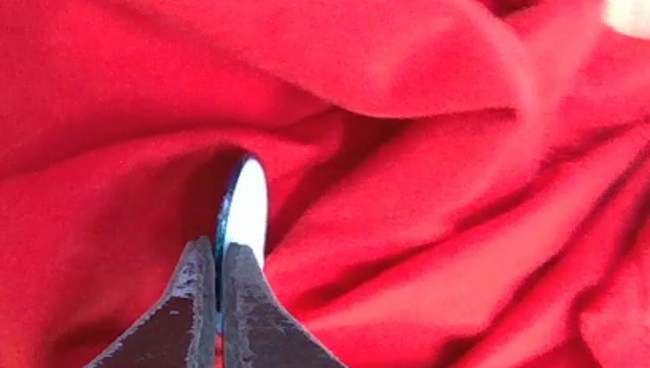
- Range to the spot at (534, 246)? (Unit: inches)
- around 9.1 inches
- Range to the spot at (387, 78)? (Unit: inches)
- around 5.5 inches
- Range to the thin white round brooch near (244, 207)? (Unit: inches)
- around 6.2 inches
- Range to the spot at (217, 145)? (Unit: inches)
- around 6.4 inches
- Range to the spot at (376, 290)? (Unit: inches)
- around 7.8 inches
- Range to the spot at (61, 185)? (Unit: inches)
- around 5.5 inches
